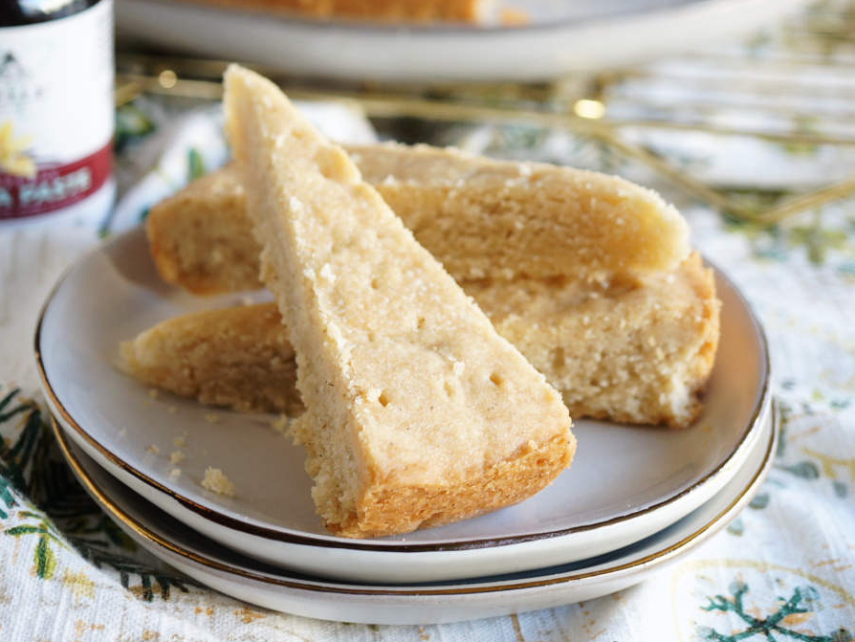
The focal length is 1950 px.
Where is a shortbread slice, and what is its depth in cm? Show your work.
Pixel: (537, 317)
Edges: (127, 360), (717, 338)
Apparent span = √((717 − 127)² + (360 − 338)²) = 590 px
Actual span ≈ 12.4 cm
Distance = focal length × actual span / apparent span = 1950 × 12.4 / 590 = 41.0 cm
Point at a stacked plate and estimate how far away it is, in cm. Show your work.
Pixel: (383, 575)
Edges: (61, 437), (728, 518)
Apparent span = √((728 − 61)² + (518 − 437)²) = 672 px
Actual span ≈ 13.1 cm
Distance = focal length × actual span / apparent span = 1950 × 13.1 / 672 = 38.0 cm
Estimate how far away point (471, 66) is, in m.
0.590
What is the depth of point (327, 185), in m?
0.421
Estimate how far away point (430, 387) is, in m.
0.374
